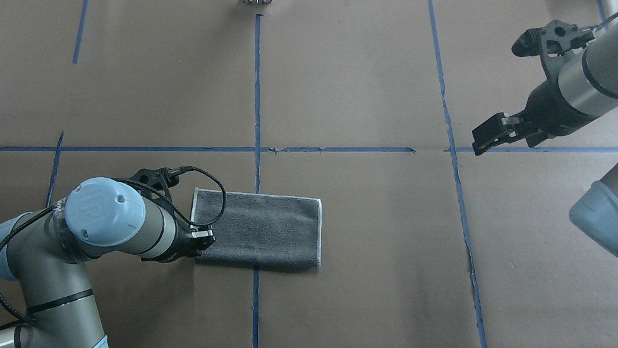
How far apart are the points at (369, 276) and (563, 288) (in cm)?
34.8
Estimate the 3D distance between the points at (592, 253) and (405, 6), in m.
0.652
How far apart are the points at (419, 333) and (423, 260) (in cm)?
13.3
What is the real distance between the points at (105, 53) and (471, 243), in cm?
85.7
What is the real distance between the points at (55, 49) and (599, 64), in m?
0.987
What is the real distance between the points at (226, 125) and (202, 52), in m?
0.192
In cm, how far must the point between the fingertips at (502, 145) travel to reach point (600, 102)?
20.6
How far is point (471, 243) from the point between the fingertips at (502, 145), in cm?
21.3
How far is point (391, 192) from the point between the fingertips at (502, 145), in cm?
22.2
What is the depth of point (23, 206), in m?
0.852
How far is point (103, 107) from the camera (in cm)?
93.0
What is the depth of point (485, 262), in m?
0.818
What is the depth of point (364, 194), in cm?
86.3
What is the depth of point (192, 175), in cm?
88.1
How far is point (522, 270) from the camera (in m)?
0.816
